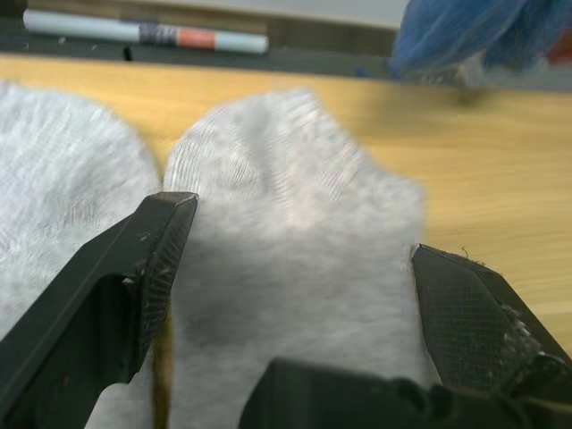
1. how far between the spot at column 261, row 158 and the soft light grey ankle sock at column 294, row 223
~2.6 cm.
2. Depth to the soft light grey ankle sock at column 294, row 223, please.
~10.9 cm.
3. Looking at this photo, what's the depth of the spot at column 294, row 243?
~10.6 cm.
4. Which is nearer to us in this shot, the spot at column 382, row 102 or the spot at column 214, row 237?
The spot at column 214, row 237.
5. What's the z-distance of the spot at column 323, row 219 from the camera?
~11.0 cm.
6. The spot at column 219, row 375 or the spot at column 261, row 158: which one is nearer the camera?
The spot at column 219, row 375.
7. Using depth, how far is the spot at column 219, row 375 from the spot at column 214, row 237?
~3.8 cm.
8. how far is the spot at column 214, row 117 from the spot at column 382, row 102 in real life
~6.8 cm.
